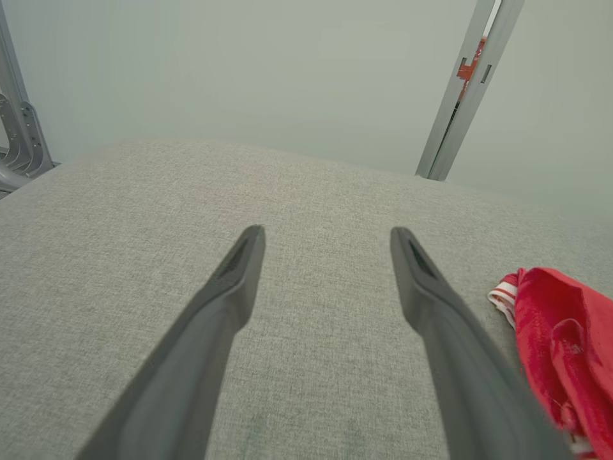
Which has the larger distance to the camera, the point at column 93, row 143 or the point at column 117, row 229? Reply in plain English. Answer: In this photo, of the point at column 93, row 143 and the point at column 117, row 229, the more distant one is the point at column 93, row 143.
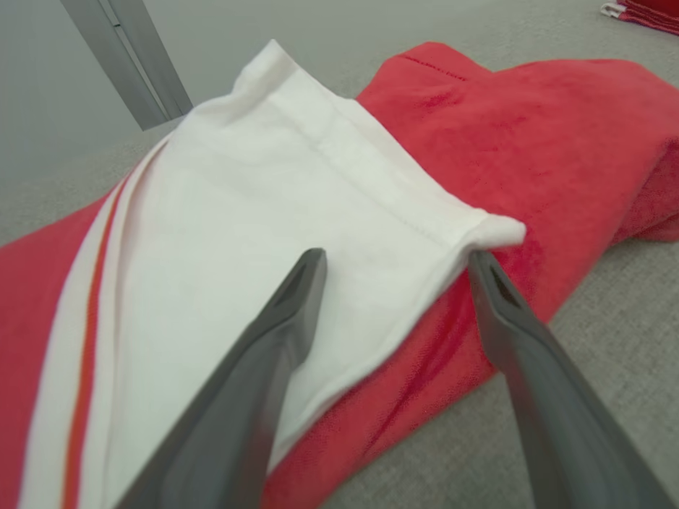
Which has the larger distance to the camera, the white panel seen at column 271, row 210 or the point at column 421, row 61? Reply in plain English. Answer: In this photo, of the white panel seen at column 271, row 210 and the point at column 421, row 61, the more distant one is the point at column 421, row 61.
